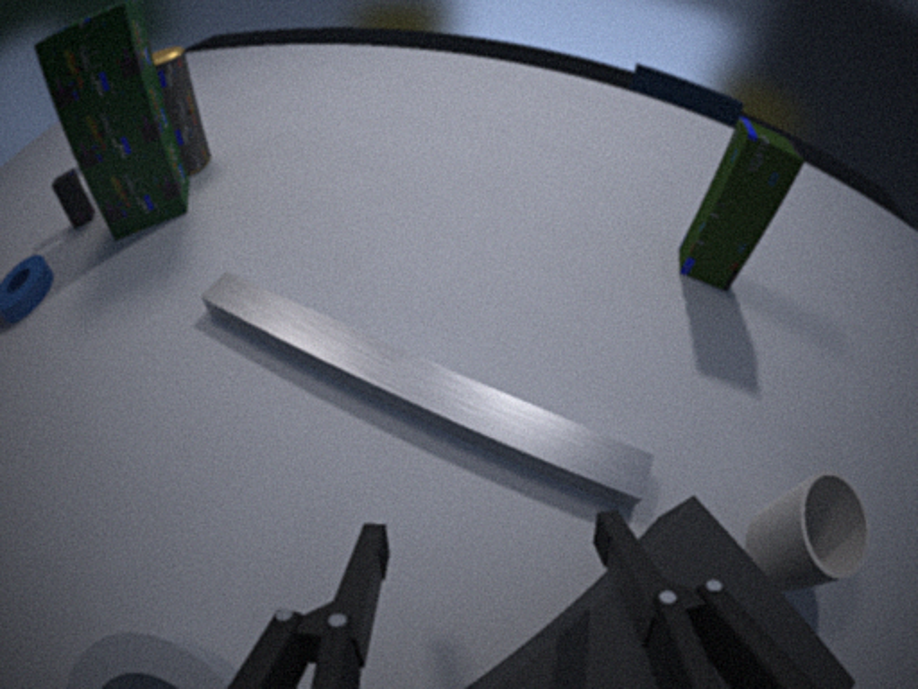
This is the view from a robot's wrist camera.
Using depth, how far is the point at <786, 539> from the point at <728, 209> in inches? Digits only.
8.7
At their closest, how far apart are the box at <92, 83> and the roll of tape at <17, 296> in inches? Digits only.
3.0
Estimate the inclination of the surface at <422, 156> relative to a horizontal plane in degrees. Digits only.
0
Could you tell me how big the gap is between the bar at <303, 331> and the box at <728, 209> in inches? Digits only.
7.0
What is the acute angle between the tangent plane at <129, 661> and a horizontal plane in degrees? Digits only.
0
